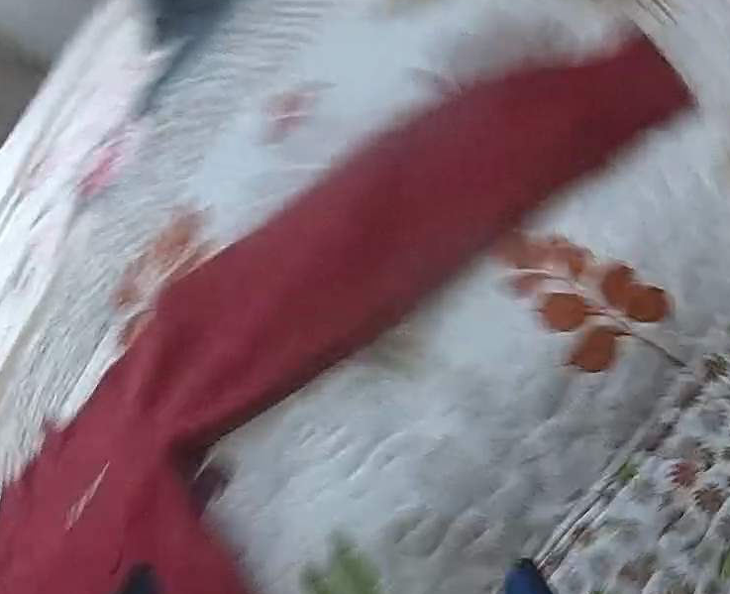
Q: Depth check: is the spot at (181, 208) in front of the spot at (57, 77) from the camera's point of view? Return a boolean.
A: true
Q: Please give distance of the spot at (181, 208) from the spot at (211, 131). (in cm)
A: 9.1cm
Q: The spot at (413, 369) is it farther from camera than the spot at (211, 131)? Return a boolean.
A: false
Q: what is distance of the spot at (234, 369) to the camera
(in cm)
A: 40.1cm
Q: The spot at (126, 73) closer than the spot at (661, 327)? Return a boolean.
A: false
